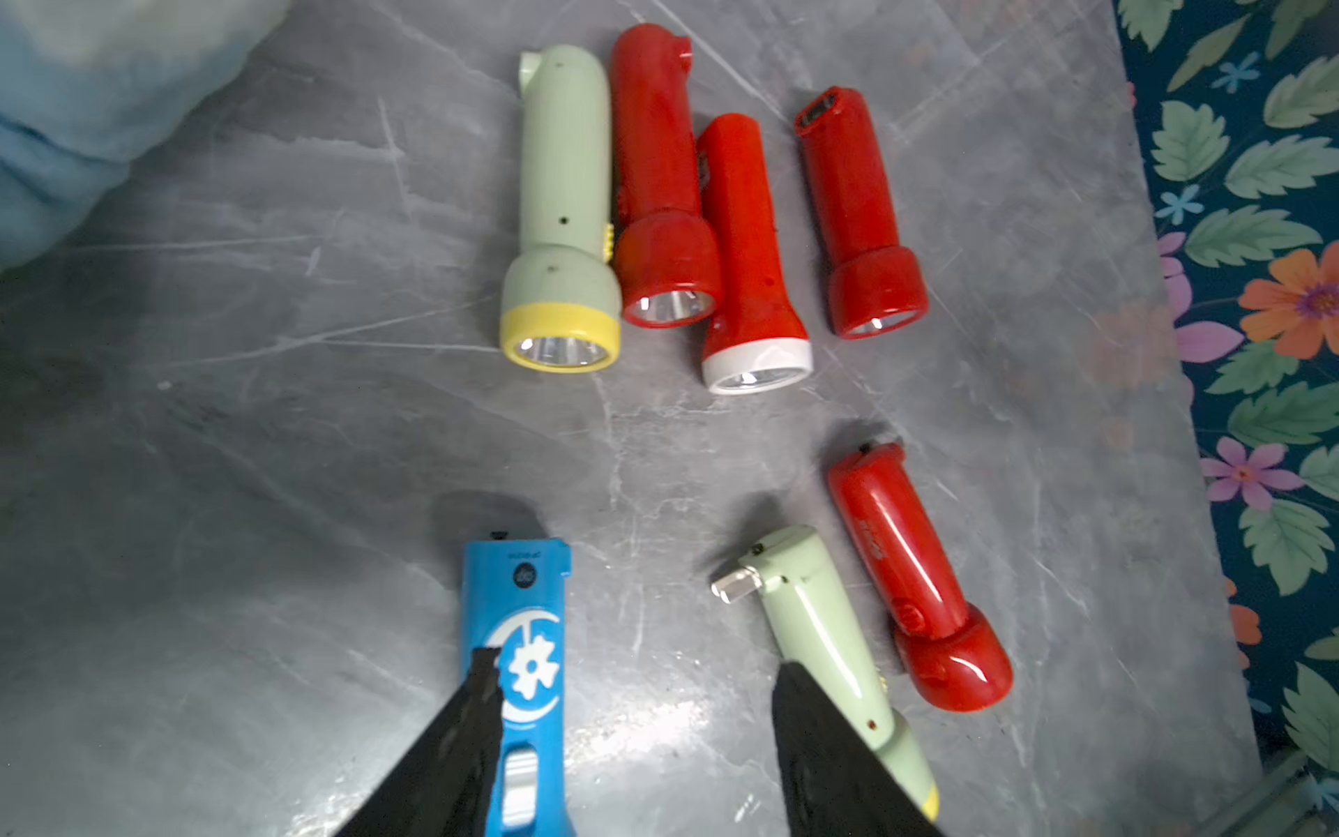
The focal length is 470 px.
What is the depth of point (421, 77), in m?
0.196
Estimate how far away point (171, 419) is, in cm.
15.1
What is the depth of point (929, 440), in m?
0.285
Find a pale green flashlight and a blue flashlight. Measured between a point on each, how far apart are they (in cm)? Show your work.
Pale green flashlight: at (560, 286), depth ≈ 16.2 cm
Blue flashlight: at (513, 585), depth ≈ 15.3 cm
Offset in the image plane ≈ 9.5 cm
Depth offset = 16.2 − 15.3 = 0.9 cm
Distance = √(offset in the image plane² + depth offset²) = √(9.5² + 0.9²) = 9.5 cm
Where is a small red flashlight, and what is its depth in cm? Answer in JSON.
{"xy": [755, 353], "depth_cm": 19.3}
